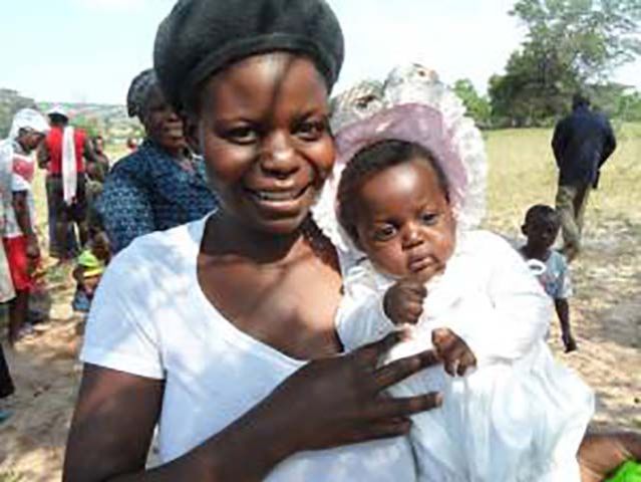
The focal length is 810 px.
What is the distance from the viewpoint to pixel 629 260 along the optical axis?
978cm

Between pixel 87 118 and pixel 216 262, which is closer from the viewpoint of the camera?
pixel 216 262

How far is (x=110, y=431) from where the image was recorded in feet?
3.92

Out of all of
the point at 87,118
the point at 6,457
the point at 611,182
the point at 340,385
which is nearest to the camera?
the point at 340,385

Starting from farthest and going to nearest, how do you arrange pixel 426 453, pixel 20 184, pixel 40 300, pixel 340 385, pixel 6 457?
pixel 40 300 > pixel 20 184 > pixel 6 457 > pixel 426 453 > pixel 340 385

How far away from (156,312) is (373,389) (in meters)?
0.35

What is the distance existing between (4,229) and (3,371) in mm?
1368

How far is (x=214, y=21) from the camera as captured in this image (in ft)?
3.82

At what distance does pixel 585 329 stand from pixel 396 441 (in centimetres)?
608

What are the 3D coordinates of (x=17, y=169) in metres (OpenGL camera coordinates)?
(-2.47, 0.59, -6.64)

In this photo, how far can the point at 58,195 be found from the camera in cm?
957

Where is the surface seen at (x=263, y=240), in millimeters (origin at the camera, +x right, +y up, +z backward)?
(-95, 1, -1350)

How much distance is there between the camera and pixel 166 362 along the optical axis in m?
1.23

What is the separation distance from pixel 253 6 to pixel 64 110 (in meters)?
9.00

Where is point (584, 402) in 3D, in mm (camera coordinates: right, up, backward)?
(532, -325, -1642)

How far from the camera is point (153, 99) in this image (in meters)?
3.25

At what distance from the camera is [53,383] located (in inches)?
243

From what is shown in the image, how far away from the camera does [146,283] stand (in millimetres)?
1247

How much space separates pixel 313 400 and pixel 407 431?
0.62 ft

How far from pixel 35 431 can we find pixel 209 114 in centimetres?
461

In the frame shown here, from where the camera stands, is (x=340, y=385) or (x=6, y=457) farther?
(x=6, y=457)

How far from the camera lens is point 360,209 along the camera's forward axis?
5.39 ft

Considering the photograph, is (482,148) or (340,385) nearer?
(340,385)
